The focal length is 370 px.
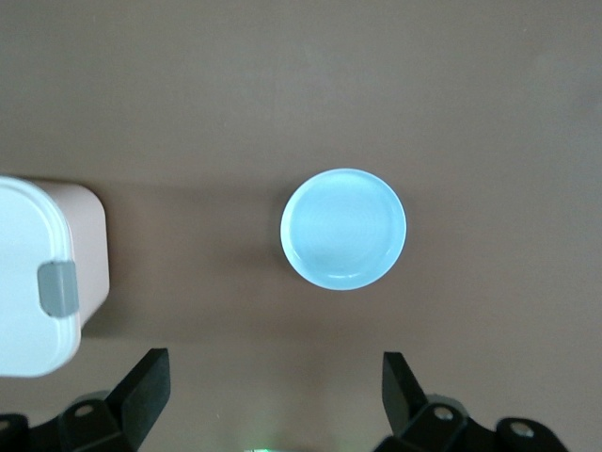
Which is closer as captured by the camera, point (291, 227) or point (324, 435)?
point (291, 227)

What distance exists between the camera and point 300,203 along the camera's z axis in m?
0.54

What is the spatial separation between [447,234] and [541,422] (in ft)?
1.35

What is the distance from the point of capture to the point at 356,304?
0.58 meters

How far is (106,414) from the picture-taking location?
108 mm

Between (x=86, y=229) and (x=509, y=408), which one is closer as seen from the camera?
(x=86, y=229)

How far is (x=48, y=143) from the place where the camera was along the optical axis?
50.8 cm

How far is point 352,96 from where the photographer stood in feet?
1.65

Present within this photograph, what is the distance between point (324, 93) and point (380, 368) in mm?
451

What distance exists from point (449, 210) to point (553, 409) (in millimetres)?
429

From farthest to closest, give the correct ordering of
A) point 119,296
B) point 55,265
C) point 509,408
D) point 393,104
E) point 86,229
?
point 509,408 → point 119,296 → point 393,104 → point 86,229 → point 55,265

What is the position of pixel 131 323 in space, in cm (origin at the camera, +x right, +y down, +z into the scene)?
(-27.8, 15.5, 58.5)

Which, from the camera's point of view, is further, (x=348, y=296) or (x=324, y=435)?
(x=324, y=435)

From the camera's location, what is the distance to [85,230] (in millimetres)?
455

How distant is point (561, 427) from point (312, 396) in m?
0.46

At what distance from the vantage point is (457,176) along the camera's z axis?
53.5cm

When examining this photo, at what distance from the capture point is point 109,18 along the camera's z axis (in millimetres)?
471

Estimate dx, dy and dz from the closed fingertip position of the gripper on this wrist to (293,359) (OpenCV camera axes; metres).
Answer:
(-0.005, 0.160, 0.444)

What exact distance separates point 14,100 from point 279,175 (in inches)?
14.78

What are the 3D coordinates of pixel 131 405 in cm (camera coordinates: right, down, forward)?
(-5.5, 5.7, 11.6)

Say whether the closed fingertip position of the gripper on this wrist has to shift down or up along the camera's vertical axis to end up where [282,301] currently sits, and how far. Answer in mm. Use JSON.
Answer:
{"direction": "down", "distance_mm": 58}

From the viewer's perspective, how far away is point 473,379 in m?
0.63

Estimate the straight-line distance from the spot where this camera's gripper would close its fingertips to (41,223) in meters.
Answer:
0.36

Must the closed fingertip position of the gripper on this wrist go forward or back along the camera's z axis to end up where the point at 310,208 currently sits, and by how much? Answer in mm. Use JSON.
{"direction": "forward", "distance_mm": 377}

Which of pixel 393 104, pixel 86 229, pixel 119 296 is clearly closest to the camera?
pixel 86 229

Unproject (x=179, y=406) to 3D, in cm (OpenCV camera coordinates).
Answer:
(-21.6, 31.0, 62.7)

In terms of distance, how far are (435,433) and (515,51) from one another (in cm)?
55.6
